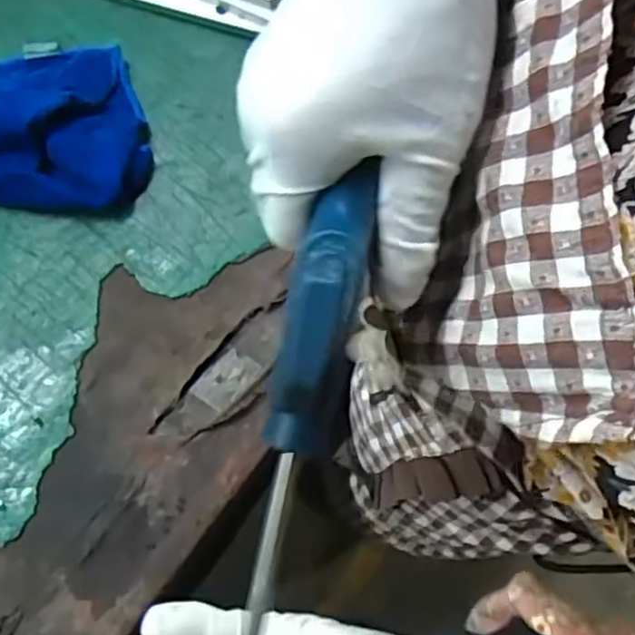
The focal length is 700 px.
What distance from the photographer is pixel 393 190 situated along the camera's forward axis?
22.3cm

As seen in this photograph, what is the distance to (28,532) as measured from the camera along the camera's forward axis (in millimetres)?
464

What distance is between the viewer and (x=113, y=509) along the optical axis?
46.8 cm

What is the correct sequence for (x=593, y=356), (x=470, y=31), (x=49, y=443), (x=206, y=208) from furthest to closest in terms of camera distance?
1. (x=206, y=208)
2. (x=49, y=443)
3. (x=470, y=31)
4. (x=593, y=356)

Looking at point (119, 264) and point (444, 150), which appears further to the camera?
point (119, 264)

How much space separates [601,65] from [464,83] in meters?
0.038

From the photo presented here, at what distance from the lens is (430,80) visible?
0.691 feet

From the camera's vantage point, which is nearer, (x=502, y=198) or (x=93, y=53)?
(x=502, y=198)

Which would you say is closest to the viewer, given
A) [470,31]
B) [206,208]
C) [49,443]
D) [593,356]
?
[593,356]

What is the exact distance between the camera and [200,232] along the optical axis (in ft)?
1.743

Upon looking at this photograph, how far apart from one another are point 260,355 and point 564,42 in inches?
13.11

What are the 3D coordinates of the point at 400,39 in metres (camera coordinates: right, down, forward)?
(0.023, -0.078, 0.208)

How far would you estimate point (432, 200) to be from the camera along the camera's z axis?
0.226m

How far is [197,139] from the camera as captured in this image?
558 millimetres

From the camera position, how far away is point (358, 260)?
20.7 cm

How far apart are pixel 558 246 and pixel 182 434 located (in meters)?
0.340

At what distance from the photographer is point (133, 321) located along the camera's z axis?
50.8cm

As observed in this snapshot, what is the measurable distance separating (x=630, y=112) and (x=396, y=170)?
65mm

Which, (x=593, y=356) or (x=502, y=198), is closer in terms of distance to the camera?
(x=593, y=356)

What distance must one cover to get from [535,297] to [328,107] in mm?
81

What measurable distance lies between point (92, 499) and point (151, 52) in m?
0.348

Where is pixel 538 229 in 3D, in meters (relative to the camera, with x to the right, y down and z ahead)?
(0.062, -0.024, 0.203)

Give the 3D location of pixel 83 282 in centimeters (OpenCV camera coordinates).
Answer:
(-17.3, -2.6, 51.6)
